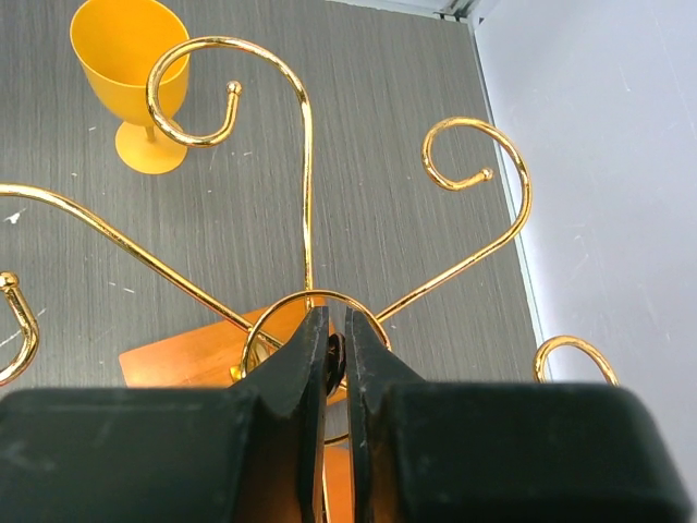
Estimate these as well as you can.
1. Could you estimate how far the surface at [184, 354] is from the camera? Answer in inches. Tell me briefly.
The camera is 16.5 inches from the surface at [184, 354].
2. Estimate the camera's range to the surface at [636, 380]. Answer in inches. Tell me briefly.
About 19.1 inches from the camera.
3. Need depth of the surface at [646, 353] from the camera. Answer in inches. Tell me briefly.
The camera is 18.6 inches from the surface at [646, 353].
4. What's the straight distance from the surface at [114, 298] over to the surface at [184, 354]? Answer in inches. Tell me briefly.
roughly 3.7 inches
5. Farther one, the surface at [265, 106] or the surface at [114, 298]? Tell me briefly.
The surface at [265, 106] is farther.
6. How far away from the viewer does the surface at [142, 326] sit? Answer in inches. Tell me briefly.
17.0 inches.
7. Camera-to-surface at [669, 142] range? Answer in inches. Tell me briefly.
The depth is 17.3 inches.
